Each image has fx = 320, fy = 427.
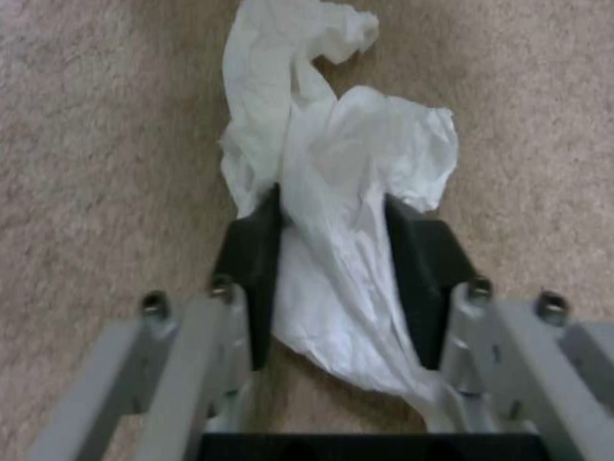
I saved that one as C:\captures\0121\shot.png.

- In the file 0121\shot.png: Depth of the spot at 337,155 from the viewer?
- Around 4.6 inches.
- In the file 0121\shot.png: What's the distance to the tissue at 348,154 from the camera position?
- Around 4.6 inches.
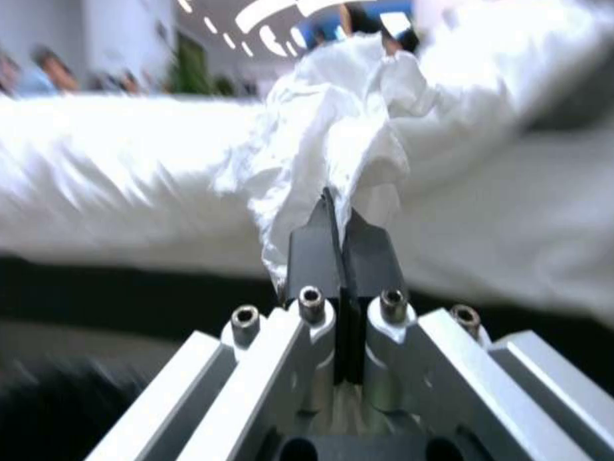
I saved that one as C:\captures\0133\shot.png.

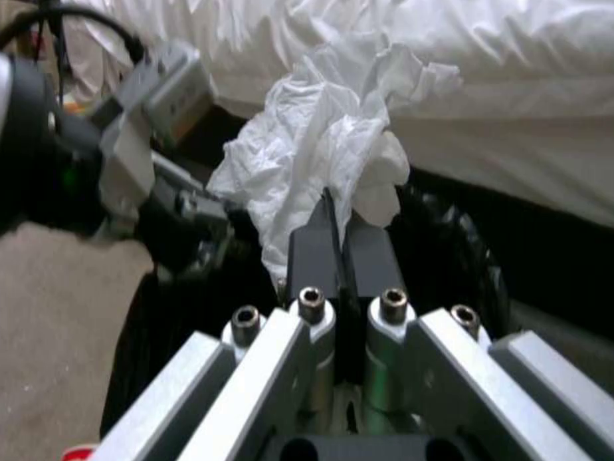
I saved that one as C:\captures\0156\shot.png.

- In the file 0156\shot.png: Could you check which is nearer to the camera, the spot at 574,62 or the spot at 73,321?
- the spot at 574,62
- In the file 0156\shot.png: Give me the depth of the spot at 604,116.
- Around 15.3 inches.
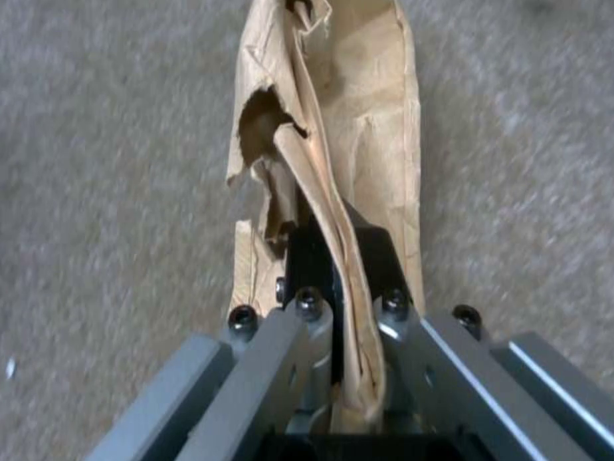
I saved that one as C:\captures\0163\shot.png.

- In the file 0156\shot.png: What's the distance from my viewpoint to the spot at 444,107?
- 18.0 inches from the camera.
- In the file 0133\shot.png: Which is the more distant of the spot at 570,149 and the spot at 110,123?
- The spot at 110,123 is further.
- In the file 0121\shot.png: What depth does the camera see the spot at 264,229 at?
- Around 3.8 inches.
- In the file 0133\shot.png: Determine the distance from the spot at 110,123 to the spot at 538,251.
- Somewhere around 28.6 inches.
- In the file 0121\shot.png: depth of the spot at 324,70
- It's roughly 6.1 inches from the lens.
